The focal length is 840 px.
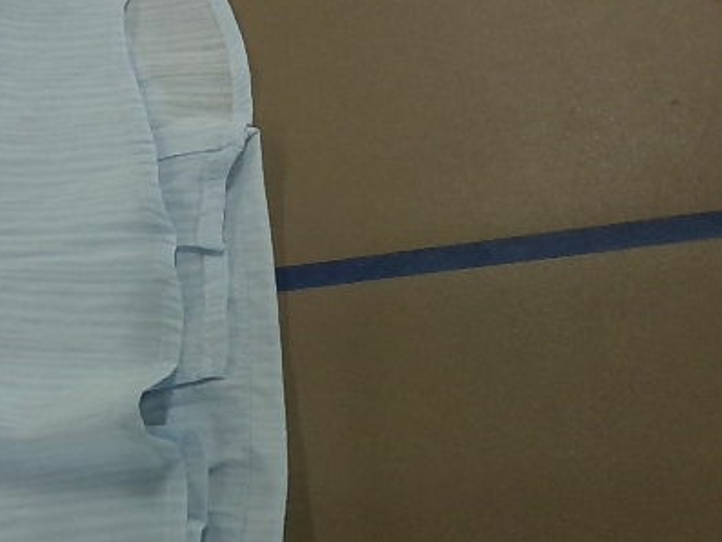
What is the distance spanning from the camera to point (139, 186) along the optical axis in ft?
1.068

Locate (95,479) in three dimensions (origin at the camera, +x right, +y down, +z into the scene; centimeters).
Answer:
(-9.0, 7.1, 27.9)

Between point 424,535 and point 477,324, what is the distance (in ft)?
0.237

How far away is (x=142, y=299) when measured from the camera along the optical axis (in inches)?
11.96

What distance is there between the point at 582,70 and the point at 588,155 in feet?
0.129

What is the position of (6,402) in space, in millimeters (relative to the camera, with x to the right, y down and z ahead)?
(-129, 48, 296)

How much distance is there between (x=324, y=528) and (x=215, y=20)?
228 millimetres

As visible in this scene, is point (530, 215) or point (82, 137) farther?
point (82, 137)

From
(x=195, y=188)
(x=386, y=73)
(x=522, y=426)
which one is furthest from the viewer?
(x=386, y=73)

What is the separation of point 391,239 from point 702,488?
129 millimetres

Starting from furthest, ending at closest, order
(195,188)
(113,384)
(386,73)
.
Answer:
1. (386,73)
2. (195,188)
3. (113,384)

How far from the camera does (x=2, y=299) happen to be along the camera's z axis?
0.316 m

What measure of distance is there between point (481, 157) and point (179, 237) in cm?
11.7

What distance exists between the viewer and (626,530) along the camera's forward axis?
0.253 meters

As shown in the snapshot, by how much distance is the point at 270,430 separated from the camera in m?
0.278

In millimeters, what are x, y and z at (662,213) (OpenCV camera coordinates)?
(103, -20, 298)

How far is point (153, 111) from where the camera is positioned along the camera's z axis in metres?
0.352

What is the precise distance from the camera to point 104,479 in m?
0.279

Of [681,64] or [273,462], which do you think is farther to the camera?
[681,64]

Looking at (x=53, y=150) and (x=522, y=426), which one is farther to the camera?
(x=53, y=150)

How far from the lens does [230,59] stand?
1.186 ft

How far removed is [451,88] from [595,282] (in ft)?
0.323

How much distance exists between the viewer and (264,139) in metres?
0.339
